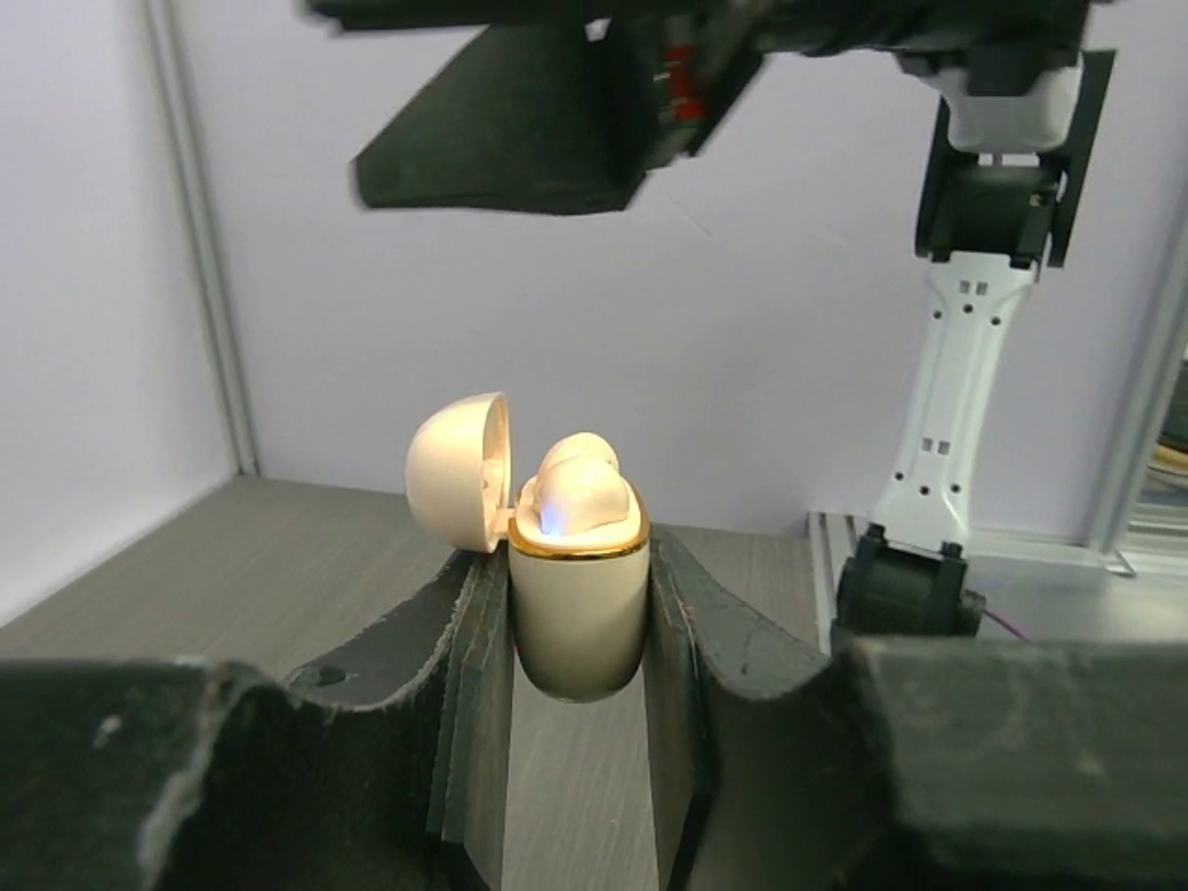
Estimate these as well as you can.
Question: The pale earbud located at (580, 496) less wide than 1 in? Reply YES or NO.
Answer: YES

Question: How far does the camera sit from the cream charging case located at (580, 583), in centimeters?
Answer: It's about 10.7 cm away.

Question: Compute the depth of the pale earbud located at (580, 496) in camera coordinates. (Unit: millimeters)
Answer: Roughly 110 mm.

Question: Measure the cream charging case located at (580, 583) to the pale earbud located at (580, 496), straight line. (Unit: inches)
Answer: I get 0.5 in.

